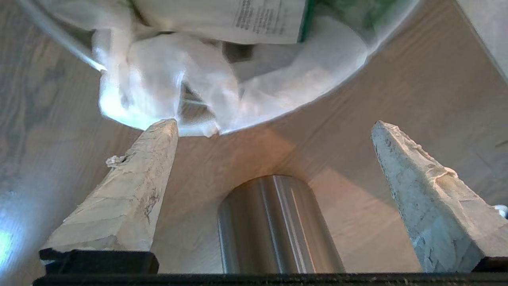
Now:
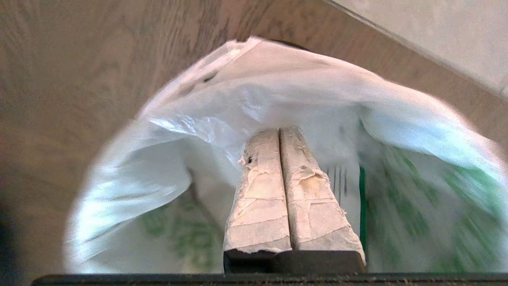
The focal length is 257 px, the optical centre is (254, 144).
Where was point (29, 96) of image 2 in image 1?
out of view
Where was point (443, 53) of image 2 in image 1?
out of view
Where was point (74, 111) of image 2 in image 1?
out of view
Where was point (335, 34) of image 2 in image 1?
out of view
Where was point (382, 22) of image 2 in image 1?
out of view
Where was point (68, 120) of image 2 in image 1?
out of view
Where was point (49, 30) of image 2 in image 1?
out of view
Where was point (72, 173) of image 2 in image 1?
out of view
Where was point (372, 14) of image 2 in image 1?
out of view
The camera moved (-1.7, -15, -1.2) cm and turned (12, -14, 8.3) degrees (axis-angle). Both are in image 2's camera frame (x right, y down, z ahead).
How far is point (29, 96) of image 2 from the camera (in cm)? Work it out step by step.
Same point in image 1: out of view, so can't triangulate
Depth by eye ≈ 40.3 cm
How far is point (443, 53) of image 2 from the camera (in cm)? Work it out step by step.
Same point in image 1: out of view, so can't triangulate
Depth by eye ≈ 39.6 cm
